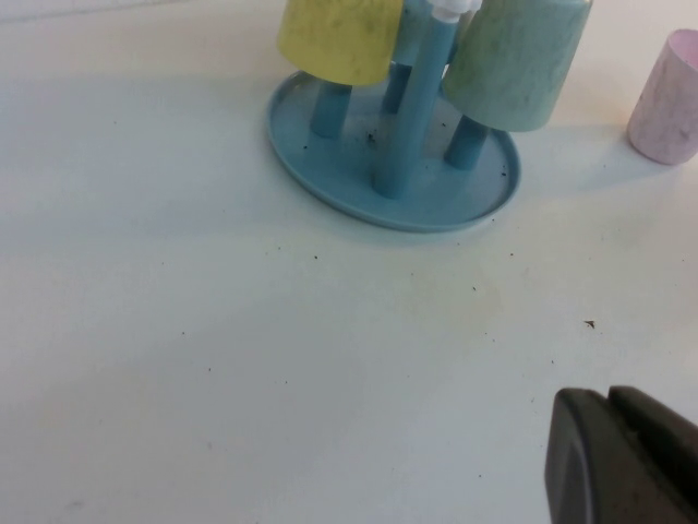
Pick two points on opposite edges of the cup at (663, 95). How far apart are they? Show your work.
Physical size ≈ 9.1 cm
Edge pixels: (663, 48), (663, 163)
Apparent size = 163 - 48 = 115 px
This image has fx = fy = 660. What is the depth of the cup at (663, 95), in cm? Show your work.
Distance from the camera = focal length · physical size / apparent size = 660 · 9.1 / 115 = 52.2 cm
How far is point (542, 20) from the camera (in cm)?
36.9
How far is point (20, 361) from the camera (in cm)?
31.7
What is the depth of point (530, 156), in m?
0.52
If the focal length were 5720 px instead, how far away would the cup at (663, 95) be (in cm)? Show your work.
Distance from the camera = focal length · physical size / apparent size = 5720 · 9.1 / 115 = 452.6 cm
